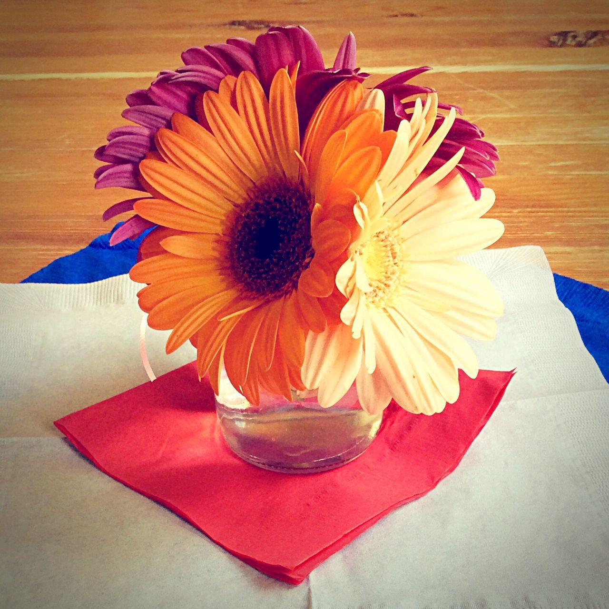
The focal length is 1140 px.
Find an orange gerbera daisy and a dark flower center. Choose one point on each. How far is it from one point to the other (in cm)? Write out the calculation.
Orange gerbera daisy: pixel (254, 226), depth ≈ 37.6 cm
Dark flower center: pixel (271, 238), depth ≈ 37.1 cm
Difference across the image ≈ 0.7 cm
Depth difference = 37.6 − 37.1 = 0.5 cm
Total distance = √(difference across the image² + depth difference²) = √(0.7² + 0.5²) = 0.9 cm
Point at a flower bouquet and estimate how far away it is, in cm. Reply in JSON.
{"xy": [305, 239], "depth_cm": 36.6}
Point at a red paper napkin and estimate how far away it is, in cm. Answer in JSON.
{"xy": [263, 498], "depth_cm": 41.0}
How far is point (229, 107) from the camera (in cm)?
36.3
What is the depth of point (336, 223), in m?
0.338
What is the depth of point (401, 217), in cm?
36.6
